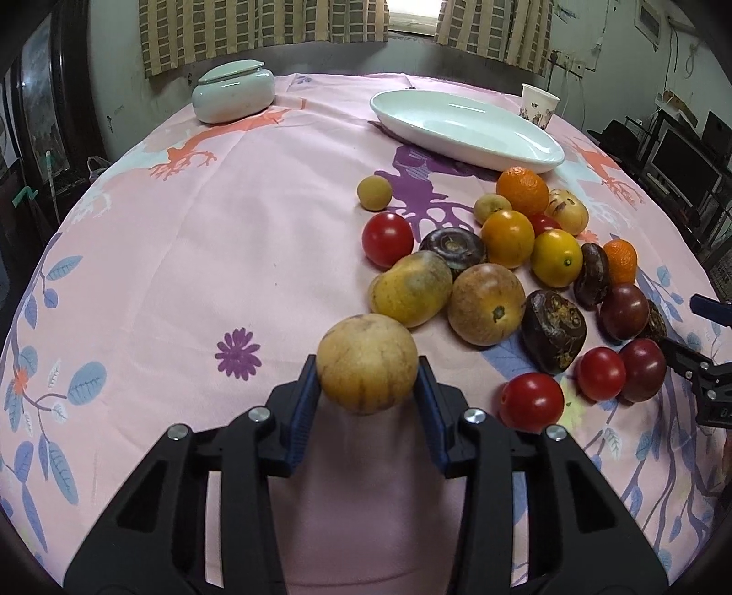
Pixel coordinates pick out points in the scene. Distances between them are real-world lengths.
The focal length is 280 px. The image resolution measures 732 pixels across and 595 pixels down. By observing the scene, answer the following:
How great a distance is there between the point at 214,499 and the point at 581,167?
1.750ft

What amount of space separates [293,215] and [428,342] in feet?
0.420

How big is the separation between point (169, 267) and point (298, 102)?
1.135ft

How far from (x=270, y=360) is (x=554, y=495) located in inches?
4.92

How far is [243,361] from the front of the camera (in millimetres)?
125

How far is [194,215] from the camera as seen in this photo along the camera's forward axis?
19.0 centimetres

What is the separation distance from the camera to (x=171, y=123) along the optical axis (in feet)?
1.134

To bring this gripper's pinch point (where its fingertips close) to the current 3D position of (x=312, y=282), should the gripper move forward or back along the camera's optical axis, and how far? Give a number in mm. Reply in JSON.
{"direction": "forward", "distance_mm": 27}

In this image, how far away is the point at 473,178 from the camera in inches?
9.38

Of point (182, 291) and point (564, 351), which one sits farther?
point (182, 291)

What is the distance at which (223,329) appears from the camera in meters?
0.134

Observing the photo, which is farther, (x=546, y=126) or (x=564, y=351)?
(x=546, y=126)

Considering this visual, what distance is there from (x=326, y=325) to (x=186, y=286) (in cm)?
9.4

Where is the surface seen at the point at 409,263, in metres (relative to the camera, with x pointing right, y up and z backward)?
(0.020, 0.012, -0.127)

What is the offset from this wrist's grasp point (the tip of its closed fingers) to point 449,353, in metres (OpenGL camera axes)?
(0.042, 0.003, -0.004)

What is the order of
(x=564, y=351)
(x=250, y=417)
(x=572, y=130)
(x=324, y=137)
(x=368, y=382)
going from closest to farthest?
(x=250, y=417) < (x=368, y=382) < (x=564, y=351) < (x=324, y=137) < (x=572, y=130)

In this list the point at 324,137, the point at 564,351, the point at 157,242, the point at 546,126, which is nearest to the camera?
the point at 564,351

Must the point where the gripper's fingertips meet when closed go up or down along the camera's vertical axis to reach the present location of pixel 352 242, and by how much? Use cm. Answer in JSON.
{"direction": "up", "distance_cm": 6.6}

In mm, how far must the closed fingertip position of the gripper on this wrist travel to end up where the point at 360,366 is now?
38

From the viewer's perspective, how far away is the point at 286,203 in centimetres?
20.1

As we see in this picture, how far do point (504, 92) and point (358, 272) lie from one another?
4.037ft

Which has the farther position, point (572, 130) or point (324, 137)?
point (572, 130)

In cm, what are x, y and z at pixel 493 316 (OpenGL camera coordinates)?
(5.9, -1.2, -12.2)

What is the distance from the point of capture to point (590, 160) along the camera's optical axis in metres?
0.328

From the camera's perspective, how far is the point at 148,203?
20.0 centimetres

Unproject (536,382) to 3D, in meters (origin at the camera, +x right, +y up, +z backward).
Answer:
(0.074, -0.040, -0.101)

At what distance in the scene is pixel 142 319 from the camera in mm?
131
